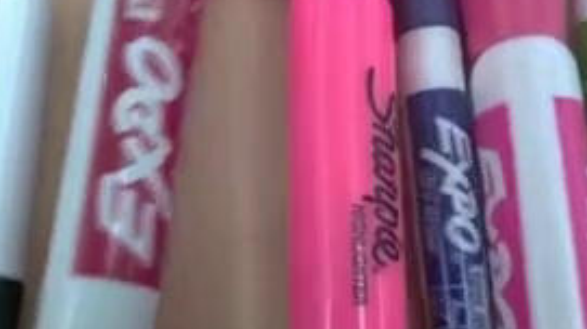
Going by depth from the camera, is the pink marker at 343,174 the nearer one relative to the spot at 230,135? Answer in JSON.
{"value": true}

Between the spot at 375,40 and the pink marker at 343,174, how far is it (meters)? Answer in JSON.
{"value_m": 0.022}

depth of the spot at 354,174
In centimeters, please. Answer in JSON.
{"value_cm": 10.0}

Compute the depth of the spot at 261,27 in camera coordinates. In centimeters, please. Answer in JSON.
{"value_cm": 12.8}

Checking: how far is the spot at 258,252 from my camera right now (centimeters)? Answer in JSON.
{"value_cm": 11.5}

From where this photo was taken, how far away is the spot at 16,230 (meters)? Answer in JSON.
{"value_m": 0.104}

